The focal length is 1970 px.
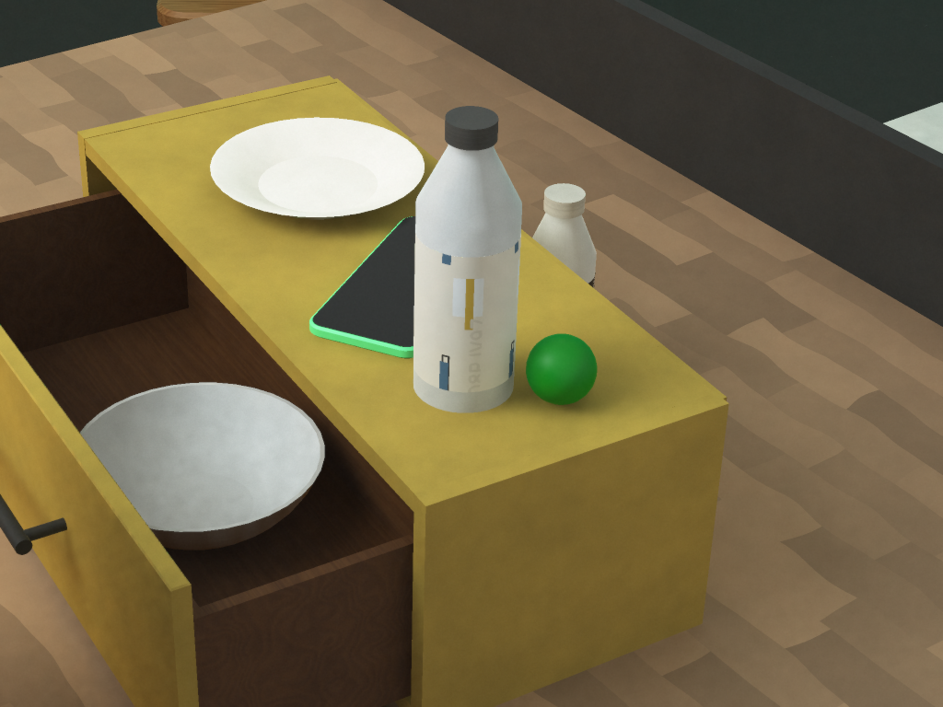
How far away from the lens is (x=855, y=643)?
127.7 cm

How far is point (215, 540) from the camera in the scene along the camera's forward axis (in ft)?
4.160

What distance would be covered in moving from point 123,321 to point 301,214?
0.874 feet

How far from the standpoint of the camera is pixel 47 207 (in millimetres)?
1461

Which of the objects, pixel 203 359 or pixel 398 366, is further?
pixel 203 359

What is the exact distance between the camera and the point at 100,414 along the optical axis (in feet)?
4.452

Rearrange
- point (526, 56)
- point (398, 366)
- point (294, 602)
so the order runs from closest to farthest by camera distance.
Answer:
point (294, 602), point (398, 366), point (526, 56)

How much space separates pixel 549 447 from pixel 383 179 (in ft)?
1.091

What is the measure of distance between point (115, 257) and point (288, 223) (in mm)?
205

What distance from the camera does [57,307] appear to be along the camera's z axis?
1.502 metres

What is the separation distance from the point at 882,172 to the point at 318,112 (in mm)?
465

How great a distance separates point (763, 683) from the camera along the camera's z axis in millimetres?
1243

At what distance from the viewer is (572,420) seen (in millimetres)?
1175

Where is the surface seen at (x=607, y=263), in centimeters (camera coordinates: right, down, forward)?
(11.6, -7.6, 167.6)

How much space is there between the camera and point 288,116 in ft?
4.932

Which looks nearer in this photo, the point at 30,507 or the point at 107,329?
the point at 30,507

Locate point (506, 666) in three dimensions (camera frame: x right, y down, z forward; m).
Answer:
(0.022, 0.192, 1.206)
